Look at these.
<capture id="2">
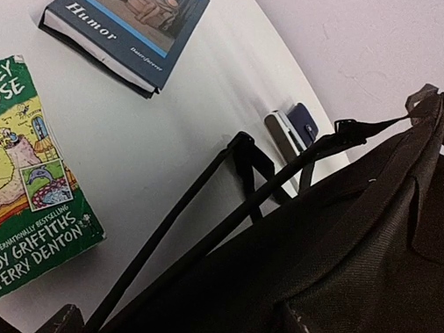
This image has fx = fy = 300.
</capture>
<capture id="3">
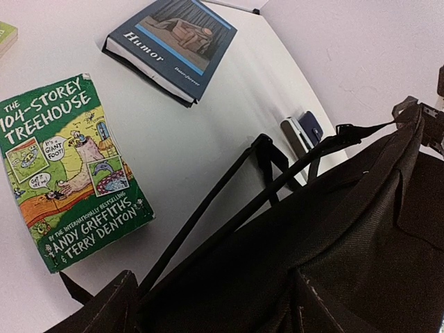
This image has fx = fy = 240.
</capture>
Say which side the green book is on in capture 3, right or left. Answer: left
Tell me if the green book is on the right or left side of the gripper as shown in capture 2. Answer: left
